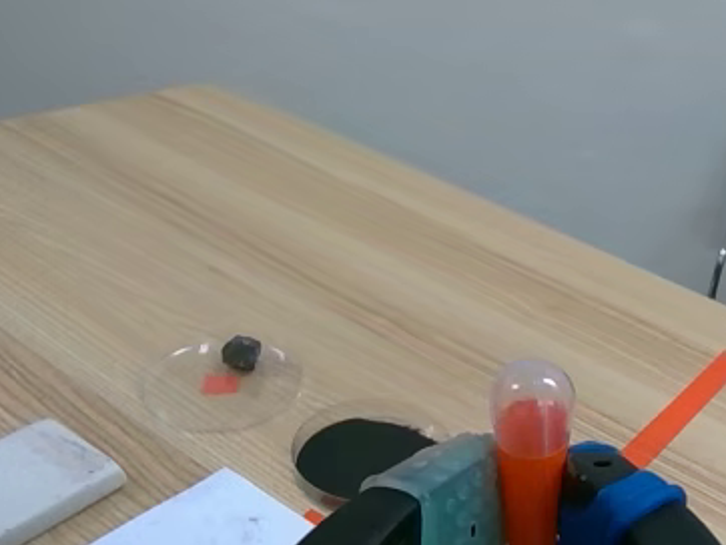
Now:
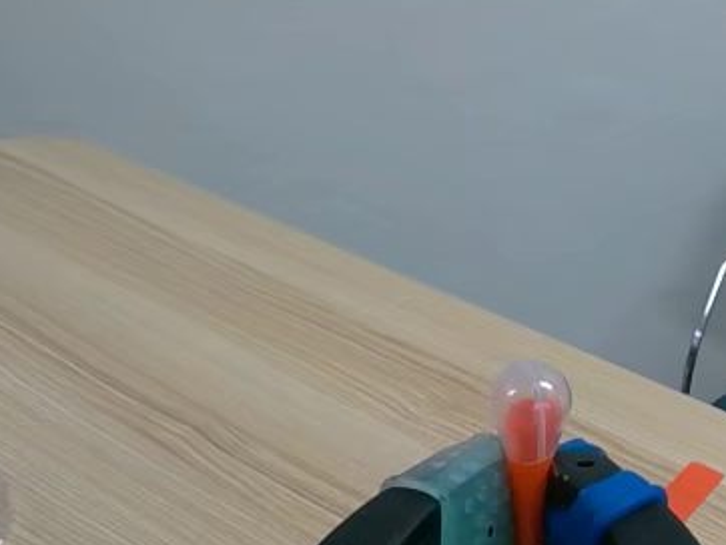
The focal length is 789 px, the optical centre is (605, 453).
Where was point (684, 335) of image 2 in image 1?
[711, 252]
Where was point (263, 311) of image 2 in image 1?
[411, 237]
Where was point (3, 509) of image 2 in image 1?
[297, 370]
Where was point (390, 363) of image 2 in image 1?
[508, 277]
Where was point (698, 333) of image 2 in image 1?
[724, 251]
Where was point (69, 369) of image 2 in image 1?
[296, 279]
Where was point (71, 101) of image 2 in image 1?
[193, 44]
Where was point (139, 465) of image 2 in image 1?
[365, 344]
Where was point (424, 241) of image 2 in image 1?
[487, 167]
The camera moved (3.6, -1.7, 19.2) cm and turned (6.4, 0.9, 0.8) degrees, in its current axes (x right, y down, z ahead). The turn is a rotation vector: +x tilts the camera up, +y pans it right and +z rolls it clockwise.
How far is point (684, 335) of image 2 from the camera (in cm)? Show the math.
In image 1: (711, 252)
Lens distortion: small
Without the rotation = (711, 252) rotated by (-6.4, -0.9, -0.8) degrees = (694, 343)
Parallax in x = 694 - 684 = 10 px
Pixels from centre = 694 - 605 = 89 px
Depth = (focal length * move right - pixels from centre * move ahead) / parallax = (789 * 3.6 - 89 * 19.2) / 10 = (2840.4 - 1708.8) / 10 = 1131.6 / 10 = 113.2 cm
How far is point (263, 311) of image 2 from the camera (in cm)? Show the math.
In image 1: (411, 237)
Lens distortion: small
Without the rotation = (411, 237) rotated by (-6.4, -0.9, -0.8) degrees = (400, 331)
Parallax in x = 400 - 263 = 137 px
Pixels from centre = 400 - 605 = -205 px
Depth = (focal length * move right - pixels from centre * move ahead) / parallax = (789 * 3.6 - (-205) * 19.2) / 137 = (2840.4 - (-3936)) / 137 = 6776.4 / 137 = 49.5 cm
